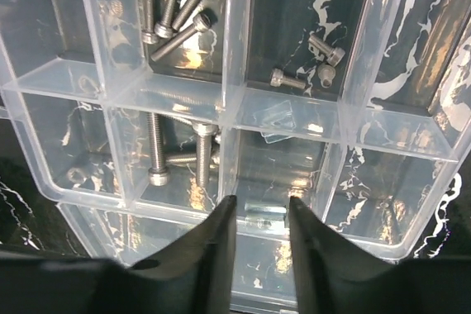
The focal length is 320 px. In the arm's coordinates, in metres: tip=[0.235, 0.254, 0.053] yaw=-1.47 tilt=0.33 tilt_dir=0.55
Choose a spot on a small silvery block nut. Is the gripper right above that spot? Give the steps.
Small silvery block nut: pixel (264, 211)
Going straight down, the gripper lands at: (274, 153)
Gap right in the image: about -0.003 m
Gap up in the image: about -0.029 m
Image right, in the arm's axes = (cos(yaw), sin(yaw)) = (cos(-1.47), sin(-1.47)) = (0.101, -0.995)
Image up, in the arm's axes = (-sin(yaw), cos(yaw)) = (0.995, 0.101)
Move = gap right * image right + gap up * image up = -0.003 * (0.101, -0.995) + (-0.029) * (0.995, 0.101) = (-0.029, 0.000) m
New position = tip + move = (0.235, 0.254) + (-0.029, 0.000) = (0.206, 0.254) m
Length of the move = sqrt((-0.029)^2 + 0.000^2) = 0.029 m
Lined up (within 0.02 m)? 0.029 >= 0.02, so no
